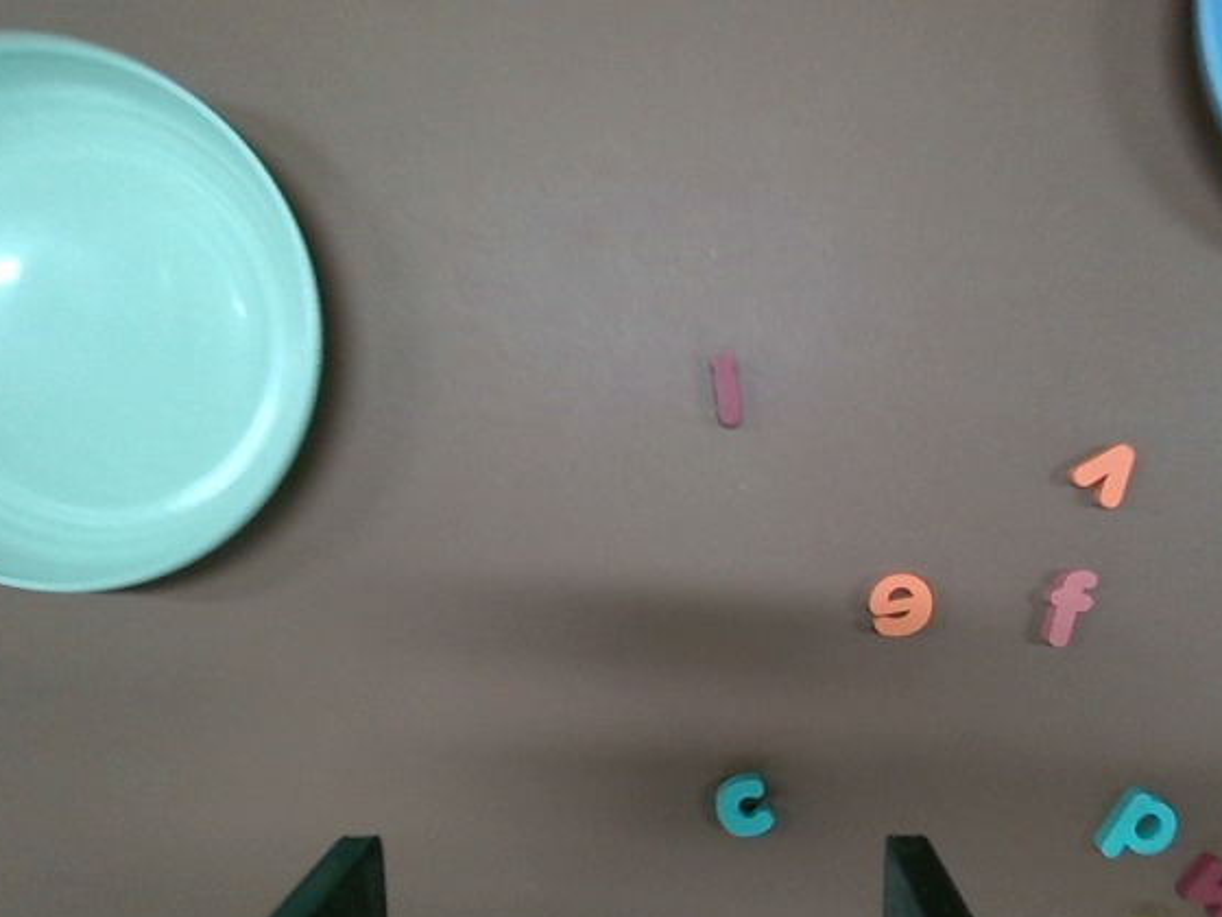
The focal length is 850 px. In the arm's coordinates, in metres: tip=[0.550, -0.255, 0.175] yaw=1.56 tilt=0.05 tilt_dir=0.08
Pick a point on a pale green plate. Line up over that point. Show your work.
Pale green plate: at (151, 295)
Going straight down, the gripper lands at: (662, 624)
Error right in the picture ≈ -0.194 m
Error up in the picture ≈ 0.135 m
Picture right, in the arm's axes = (cos(yaw), sin(yaw)) = (cos(1.56), sin(1.56)) = (0.011, 1.000)
Picture up, in the arm's axes = (-sin(yaw), cos(yaw)) = (-1.000, 0.011)
Move = error right × picture right + error up × picture up = -0.194 × (0.011, 1.000) + 0.135 × (-1.000, 0.011) = (-0.137, -0.193) m
Goal = tip + move = (0.550, -0.255) + (-0.137, -0.193) = (0.413, -0.448) m
Distance to move = √((-0.137)² + (-0.193)²) = 0.237 m
Lined up to begin with (within 0.02 m)? 0.237 ≥ 0.02, so no
